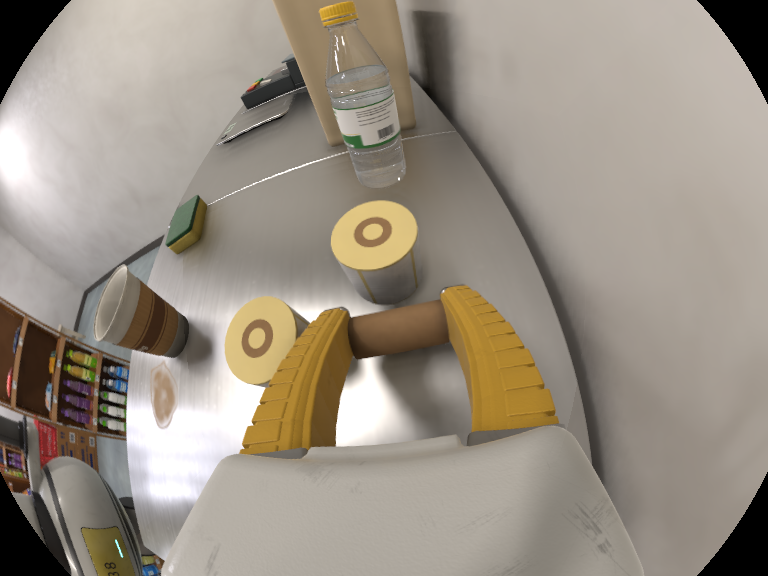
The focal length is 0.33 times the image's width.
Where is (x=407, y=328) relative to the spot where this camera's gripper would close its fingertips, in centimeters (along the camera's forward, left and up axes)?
(-1.6, -0.6, -0.4)

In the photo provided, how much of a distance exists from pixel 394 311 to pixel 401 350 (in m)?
0.025

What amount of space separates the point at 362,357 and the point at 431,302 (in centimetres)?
5.6

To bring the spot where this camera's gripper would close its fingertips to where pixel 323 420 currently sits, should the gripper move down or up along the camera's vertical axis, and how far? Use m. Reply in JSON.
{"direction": "down", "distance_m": 0.029}

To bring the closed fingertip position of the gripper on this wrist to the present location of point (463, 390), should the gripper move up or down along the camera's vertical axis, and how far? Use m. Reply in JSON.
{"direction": "down", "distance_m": 0.059}

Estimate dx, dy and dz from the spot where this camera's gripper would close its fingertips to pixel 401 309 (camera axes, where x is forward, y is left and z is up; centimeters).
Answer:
(-0.6, -0.3, 0.7)

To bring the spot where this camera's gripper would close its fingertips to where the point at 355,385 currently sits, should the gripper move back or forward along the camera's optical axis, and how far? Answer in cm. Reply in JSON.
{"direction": "forward", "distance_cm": 3.1}

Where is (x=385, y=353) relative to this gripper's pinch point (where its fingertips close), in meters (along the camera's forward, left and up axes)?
(-0.008, 0.007, -0.021)

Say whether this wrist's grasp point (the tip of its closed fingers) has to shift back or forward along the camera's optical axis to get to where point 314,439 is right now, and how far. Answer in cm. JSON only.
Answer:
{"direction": "back", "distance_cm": 9.8}

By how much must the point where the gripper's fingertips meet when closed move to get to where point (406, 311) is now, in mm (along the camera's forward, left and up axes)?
(-9, -5, 6)

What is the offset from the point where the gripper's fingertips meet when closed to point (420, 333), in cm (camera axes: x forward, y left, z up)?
(-1.6, -1.3, -0.7)

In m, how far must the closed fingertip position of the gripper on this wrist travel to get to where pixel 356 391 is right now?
0.076

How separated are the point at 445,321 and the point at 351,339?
5.8cm

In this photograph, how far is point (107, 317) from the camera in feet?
0.576

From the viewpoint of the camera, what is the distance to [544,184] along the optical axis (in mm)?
186

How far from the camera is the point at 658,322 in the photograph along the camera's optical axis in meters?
0.085

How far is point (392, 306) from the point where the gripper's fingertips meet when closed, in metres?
0.058

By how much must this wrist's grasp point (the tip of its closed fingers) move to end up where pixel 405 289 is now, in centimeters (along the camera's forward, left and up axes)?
(4.3, -0.9, 1.9)

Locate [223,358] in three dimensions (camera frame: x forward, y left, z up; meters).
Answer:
(0.231, 0.172, -0.076)

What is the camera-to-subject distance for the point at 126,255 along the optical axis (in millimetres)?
1882
